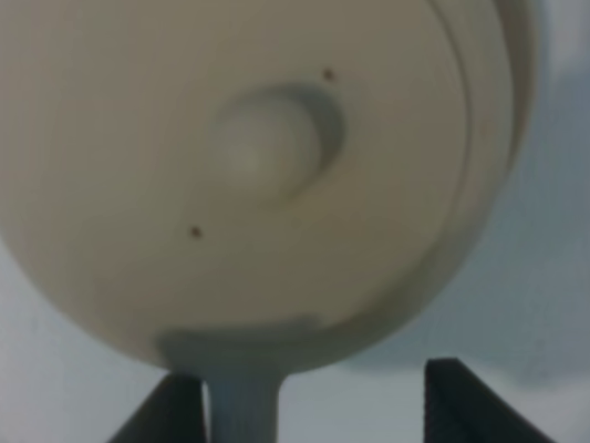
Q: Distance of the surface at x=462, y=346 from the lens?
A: Maybe 18.2 cm.
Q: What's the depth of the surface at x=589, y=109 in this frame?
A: 16.1 cm from the camera.
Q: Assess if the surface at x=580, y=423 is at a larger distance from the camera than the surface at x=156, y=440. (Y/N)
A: Y
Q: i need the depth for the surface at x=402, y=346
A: The surface at x=402, y=346 sits about 18.1 cm away.
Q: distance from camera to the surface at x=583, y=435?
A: It's roughly 19.5 cm from the lens.
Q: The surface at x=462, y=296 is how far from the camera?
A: Roughly 17.7 cm from the viewpoint.
